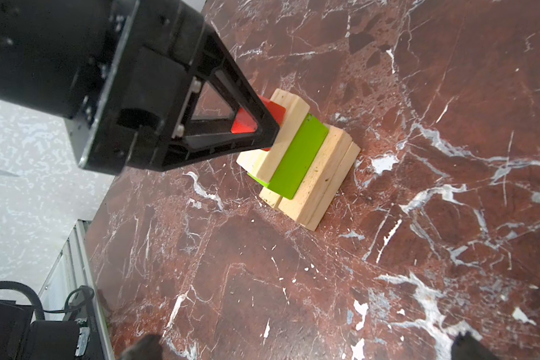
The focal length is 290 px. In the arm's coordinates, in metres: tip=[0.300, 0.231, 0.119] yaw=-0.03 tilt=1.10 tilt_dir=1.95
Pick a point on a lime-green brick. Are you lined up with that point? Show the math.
Lime-green brick: at (310, 137)
Spot straight below the gripper: (414, 346)
Gap right in the picture ≈ -0.039 m
Gap up in the picture ≈ 0.130 m
Picture right, in the arm's axes = (cos(yaw), sin(yaw)) = (cos(-0.03), sin(-0.03)) = (1.000, -0.030)
Picture up, in the arm's axes = (-sin(yaw), cos(yaw)) = (0.030, 1.000)
Move = gap right · picture right + gap up · picture up = -0.039 · (1.000, -0.030) + 0.130 · (0.030, 1.000) = (-0.035, 0.131) m
Goal = tip + move = (0.300, 0.231) + (-0.035, 0.131) = (0.265, 0.362) m
Distance to move = √((-0.035)² + 0.131²) = 0.136 m
Lined up (within 0.02 m)? 0.136 ≥ 0.02, so no
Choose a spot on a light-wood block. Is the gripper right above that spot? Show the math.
Light-wood block: at (350, 156)
Spot straight below the gripper: (414, 346)
Gap right in the picture ≈ -0.025 m
Gap up in the picture ≈ 0.127 m
Picture right, in the arm's axes = (cos(yaw), sin(yaw)) = (cos(-0.03), sin(-0.03)) = (1.000, -0.030)
Picture up, in the arm's axes = (-sin(yaw), cos(yaw)) = (0.030, 1.000)
Move = gap right · picture right + gap up · picture up = -0.025 · (1.000, -0.030) + 0.127 · (0.030, 1.000) = (-0.021, 0.128) m
Goal = tip + move = (0.300, 0.231) + (-0.021, 0.128) = (0.279, 0.359) m
Distance to move = √((-0.021)² + 0.128²) = 0.130 m
Lined up (within 0.02 m)? 0.130 ≥ 0.02, so no
